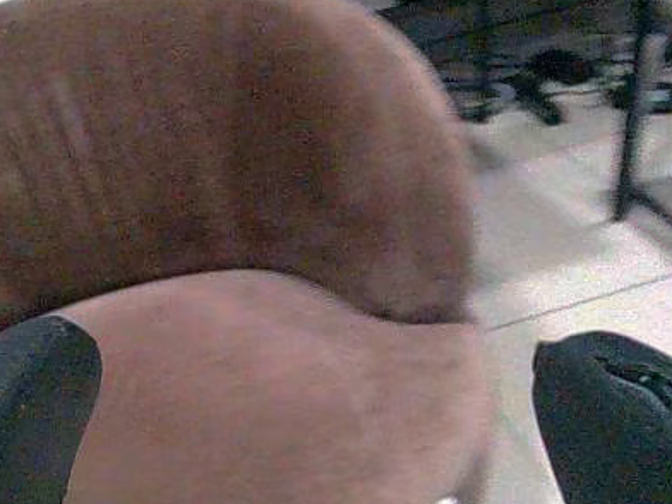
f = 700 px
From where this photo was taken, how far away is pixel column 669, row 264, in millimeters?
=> 1404 mm.
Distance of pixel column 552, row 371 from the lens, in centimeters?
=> 10.0 cm.
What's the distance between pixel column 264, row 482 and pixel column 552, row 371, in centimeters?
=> 53.1 cm.
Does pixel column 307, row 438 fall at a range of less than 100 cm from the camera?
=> Yes.
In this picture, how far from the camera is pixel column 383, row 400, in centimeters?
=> 66.8 cm.
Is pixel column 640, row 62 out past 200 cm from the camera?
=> No.
